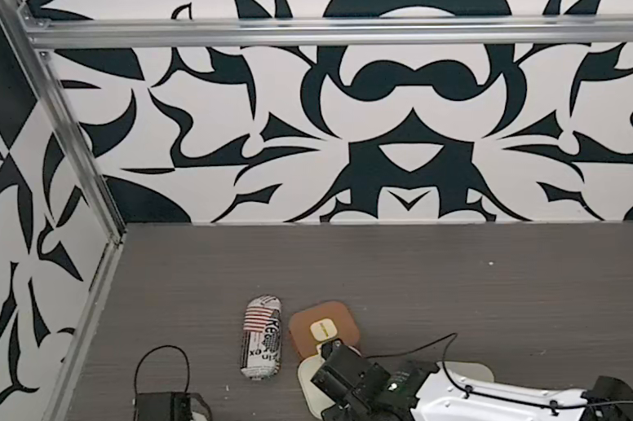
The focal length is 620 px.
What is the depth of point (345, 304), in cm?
107.9
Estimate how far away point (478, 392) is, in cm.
61.3
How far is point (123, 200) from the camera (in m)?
1.23
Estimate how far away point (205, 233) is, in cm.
126.4
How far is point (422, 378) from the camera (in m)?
0.67
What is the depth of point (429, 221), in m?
1.26
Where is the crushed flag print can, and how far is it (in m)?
(263, 329), 1.030 m
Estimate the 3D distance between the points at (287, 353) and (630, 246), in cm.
73.3
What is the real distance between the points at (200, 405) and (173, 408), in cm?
4.0
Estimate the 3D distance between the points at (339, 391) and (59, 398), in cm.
59.6
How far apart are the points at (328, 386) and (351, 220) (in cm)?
59.1
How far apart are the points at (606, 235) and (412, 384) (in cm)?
76.5
